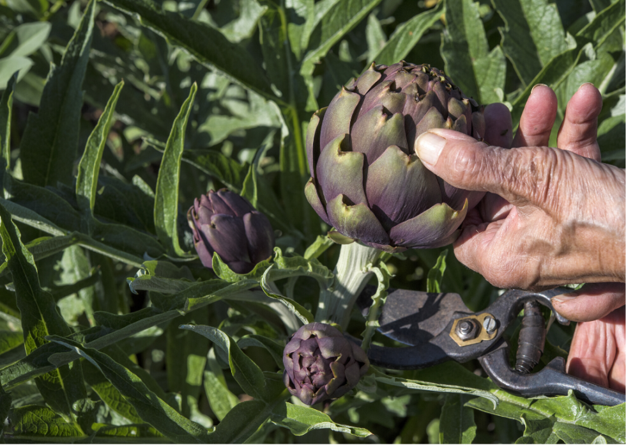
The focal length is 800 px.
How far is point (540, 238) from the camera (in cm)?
36.4
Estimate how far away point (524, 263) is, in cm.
37.4
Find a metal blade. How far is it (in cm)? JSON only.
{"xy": [412, 314], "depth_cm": 41.9}
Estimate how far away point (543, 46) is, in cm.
49.7
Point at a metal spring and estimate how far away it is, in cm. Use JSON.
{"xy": [530, 338], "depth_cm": 40.2}
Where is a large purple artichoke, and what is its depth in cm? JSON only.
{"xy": [388, 158], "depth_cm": 34.3}
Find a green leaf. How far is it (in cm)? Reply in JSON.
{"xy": [172, 181], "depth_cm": 41.4}
